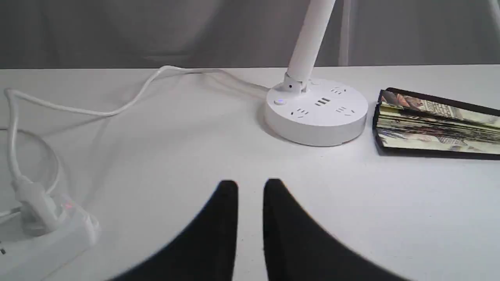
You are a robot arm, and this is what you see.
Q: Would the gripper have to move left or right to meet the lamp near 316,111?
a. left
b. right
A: b. right
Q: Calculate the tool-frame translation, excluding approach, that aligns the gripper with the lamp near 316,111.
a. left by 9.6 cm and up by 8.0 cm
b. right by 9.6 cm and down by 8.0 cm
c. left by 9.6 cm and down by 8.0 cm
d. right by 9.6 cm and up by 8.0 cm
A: b. right by 9.6 cm and down by 8.0 cm
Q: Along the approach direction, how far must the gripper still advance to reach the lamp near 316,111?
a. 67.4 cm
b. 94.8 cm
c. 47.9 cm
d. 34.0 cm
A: d. 34.0 cm
